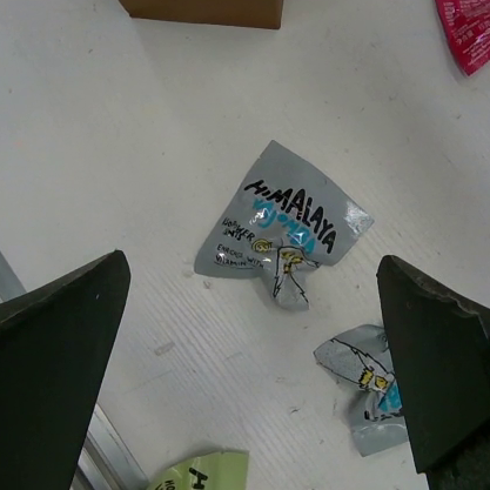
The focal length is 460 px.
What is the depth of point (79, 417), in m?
0.113
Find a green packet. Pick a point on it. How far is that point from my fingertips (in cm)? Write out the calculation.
Where the fingertips would meet: pixel (252, 266), depth ≈ 14.9 cm
Green packet: pixel (217, 471), depth ≈ 29.0 cm
Forward = object depth − fingertip depth = 29.0 − 14.9 = 14.1 cm
Right of the fingertips ≈ -2.8 cm
Down from the fingertips ≈ 14.6 cm
Total distance = √(forward² + right² + down²) = √(14.1² + (-2.8)² + 14.6²) = 20.5 cm
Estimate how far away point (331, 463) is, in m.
0.295
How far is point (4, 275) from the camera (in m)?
0.321
